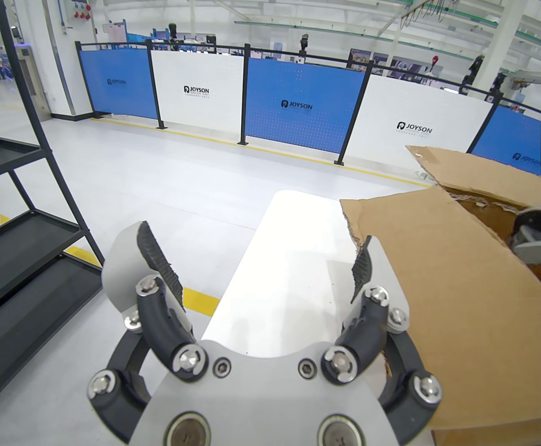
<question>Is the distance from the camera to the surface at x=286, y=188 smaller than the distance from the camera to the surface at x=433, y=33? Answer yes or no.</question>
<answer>Yes.</answer>
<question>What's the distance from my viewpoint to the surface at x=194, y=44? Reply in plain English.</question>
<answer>I'd estimate 8.5 ft.</answer>
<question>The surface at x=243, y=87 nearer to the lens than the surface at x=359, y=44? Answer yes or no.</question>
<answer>Yes.</answer>
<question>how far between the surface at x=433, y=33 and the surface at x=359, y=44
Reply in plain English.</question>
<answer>Around 4.5 ft, point to point.</answer>
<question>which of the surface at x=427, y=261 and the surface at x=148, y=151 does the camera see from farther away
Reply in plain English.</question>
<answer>It's the surface at x=148, y=151.</answer>
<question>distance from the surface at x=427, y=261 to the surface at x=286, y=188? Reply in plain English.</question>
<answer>I'd say 6.4 ft.</answer>
